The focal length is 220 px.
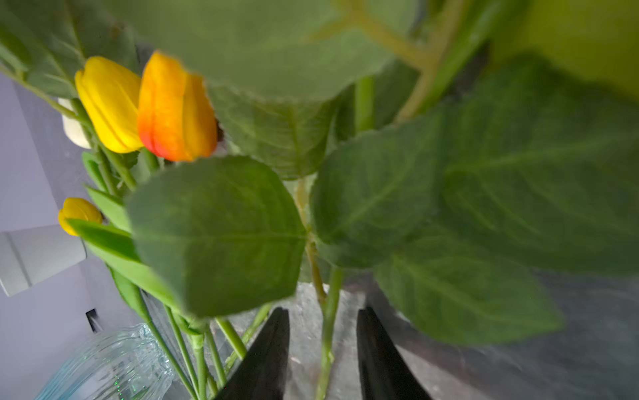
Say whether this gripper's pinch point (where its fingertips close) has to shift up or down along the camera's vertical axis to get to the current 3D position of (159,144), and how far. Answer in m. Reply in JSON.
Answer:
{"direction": "up", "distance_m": 0.071}

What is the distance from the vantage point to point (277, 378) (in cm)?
8.1

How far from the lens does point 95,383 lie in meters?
0.24

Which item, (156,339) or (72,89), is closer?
(72,89)

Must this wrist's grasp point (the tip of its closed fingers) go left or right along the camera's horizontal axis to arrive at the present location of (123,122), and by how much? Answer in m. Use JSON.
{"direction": "left", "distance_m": 0.097}

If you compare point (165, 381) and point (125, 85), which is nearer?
point (125, 85)

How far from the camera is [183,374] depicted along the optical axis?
0.25 metres

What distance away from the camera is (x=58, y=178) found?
37.0cm

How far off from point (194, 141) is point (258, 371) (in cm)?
8.6

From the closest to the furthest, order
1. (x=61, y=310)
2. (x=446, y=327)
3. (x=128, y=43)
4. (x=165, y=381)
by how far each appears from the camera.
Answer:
(x=446, y=327)
(x=128, y=43)
(x=165, y=381)
(x=61, y=310)

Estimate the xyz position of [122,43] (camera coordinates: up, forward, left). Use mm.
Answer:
(82, 130, 115)

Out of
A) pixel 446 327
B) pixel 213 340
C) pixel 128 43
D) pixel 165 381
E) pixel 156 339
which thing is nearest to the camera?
pixel 446 327

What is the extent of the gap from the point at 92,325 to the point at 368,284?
80.7cm

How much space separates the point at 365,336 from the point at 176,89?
0.11 m

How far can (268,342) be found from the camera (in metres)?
0.07

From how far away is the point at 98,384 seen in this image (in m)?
0.24

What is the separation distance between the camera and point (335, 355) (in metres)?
0.11

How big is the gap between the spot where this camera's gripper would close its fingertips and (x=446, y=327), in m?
0.05

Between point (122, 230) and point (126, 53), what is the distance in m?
0.10

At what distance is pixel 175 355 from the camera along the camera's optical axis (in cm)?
25.5

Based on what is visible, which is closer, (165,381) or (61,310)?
(165,381)

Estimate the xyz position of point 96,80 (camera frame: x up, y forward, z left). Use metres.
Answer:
(0.050, 0.105, 0.106)

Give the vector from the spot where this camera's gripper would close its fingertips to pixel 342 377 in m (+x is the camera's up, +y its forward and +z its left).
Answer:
(-0.036, 0.019, -0.010)

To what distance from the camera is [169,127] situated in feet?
0.30

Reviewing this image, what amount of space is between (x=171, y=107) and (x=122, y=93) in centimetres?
4.2

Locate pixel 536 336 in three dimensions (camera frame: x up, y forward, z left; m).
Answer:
(-0.038, 0.065, -0.063)

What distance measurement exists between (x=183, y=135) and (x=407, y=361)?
0.13 m
